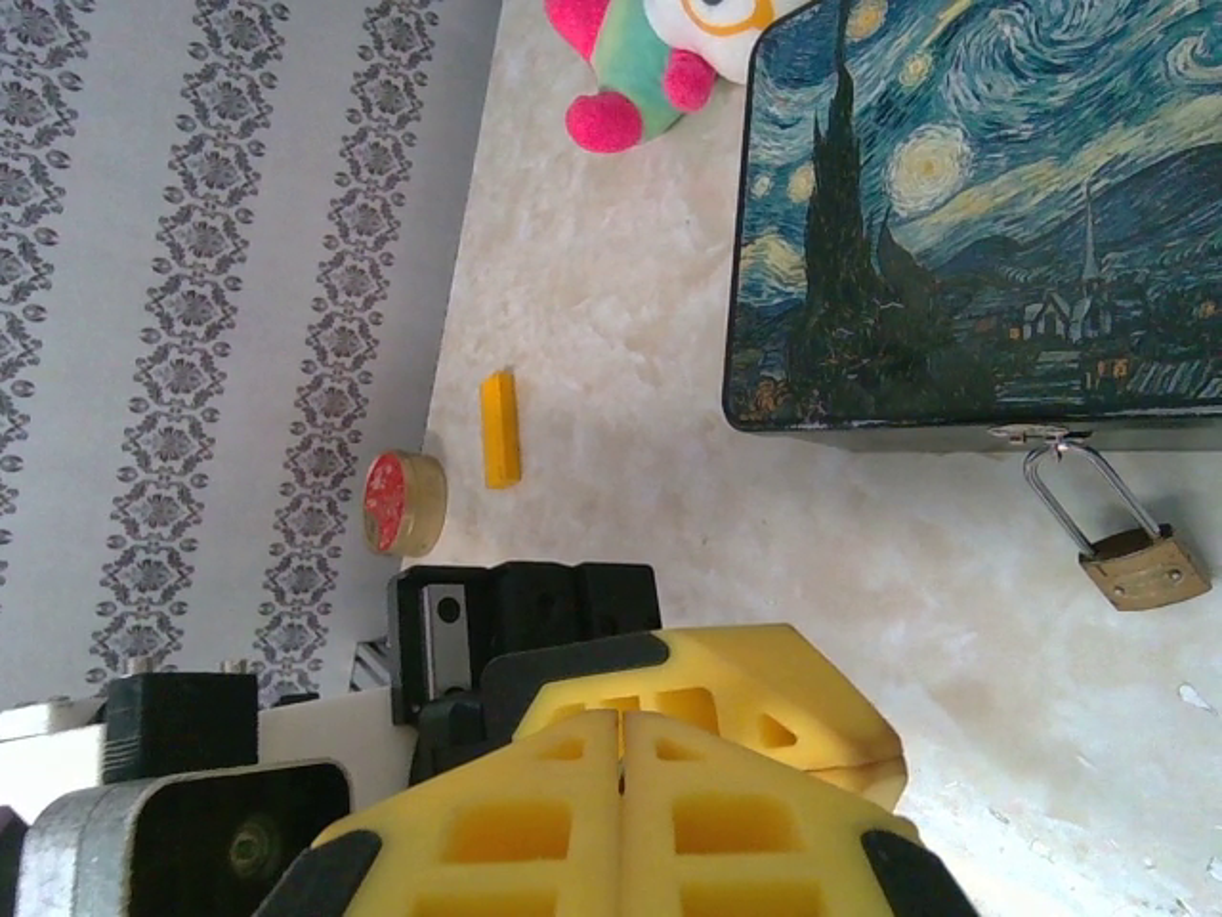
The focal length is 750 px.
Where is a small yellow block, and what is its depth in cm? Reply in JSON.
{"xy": [499, 396], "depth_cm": 60.0}
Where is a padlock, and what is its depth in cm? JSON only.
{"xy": [1138, 568], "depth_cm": 25.0}
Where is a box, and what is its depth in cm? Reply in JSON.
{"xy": [978, 253], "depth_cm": 24.0}
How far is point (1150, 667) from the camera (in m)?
0.263
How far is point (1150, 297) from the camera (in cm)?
20.2
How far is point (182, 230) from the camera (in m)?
0.632
